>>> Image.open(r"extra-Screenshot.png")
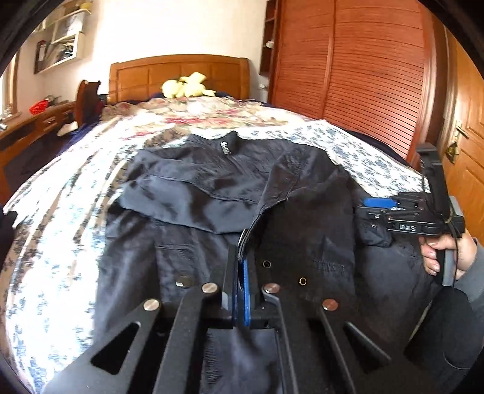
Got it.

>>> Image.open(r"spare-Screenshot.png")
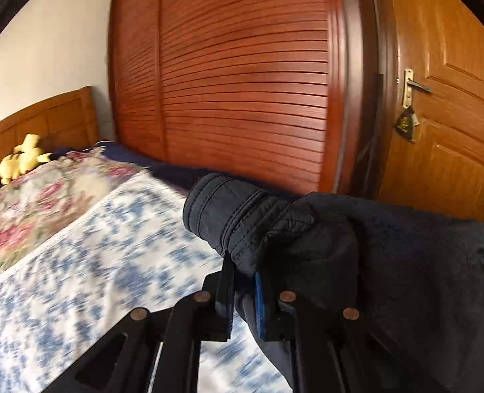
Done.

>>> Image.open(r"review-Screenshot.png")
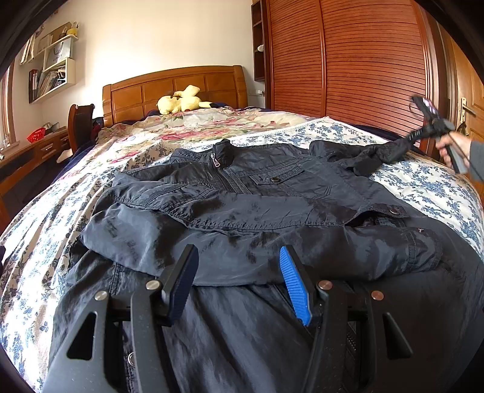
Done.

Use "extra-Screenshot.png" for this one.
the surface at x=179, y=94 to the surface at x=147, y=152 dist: 1281 millimetres
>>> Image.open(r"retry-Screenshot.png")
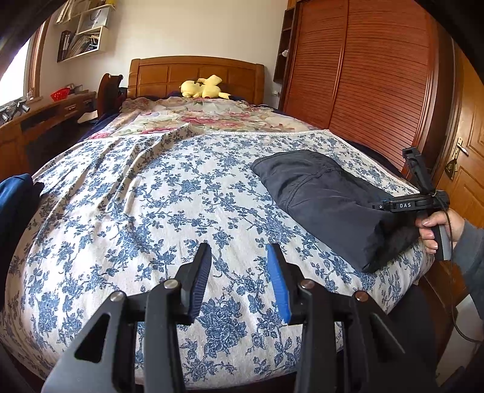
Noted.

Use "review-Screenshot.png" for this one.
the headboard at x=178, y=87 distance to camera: 1461 millimetres
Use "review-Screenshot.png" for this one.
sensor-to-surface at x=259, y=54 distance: 1540 millimetres
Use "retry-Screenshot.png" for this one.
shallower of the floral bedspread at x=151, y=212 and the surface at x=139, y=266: the surface at x=139, y=266
